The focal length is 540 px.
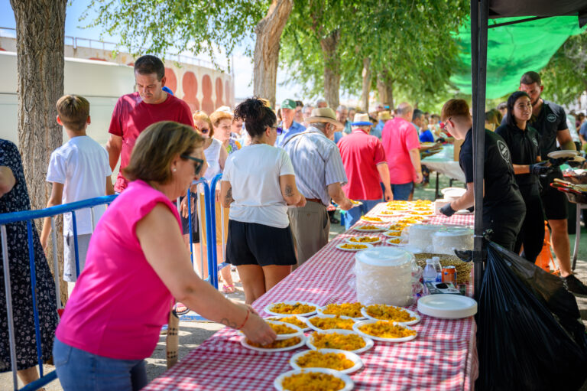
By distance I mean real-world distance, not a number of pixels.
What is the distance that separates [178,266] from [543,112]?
517 cm

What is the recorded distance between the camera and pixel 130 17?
10219 mm

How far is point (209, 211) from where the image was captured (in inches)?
214

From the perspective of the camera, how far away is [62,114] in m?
4.15

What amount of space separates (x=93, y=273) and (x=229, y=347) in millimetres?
647

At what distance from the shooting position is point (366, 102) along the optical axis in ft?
55.0

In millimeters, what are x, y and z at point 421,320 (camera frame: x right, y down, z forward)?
(610, 594, 2588)

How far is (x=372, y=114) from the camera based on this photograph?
49.8ft

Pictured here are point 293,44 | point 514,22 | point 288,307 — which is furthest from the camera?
point 293,44

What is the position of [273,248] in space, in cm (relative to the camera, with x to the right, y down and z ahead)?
(-14, 38, 388)

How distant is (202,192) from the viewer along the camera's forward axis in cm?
643

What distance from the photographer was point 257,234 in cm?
387

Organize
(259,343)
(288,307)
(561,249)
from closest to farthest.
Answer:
(259,343), (288,307), (561,249)

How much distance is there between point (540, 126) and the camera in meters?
5.89

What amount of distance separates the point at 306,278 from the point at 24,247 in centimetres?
166

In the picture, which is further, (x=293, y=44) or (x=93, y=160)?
(x=293, y=44)

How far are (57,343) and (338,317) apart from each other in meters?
1.23

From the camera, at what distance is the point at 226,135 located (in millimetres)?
6719

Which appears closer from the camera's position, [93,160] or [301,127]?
[93,160]

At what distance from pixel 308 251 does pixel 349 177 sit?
2.23 metres

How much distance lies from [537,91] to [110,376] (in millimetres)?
5210

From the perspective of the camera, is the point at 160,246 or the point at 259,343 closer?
the point at 160,246

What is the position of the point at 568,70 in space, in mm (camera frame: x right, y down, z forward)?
(10165, -4609, 20094)
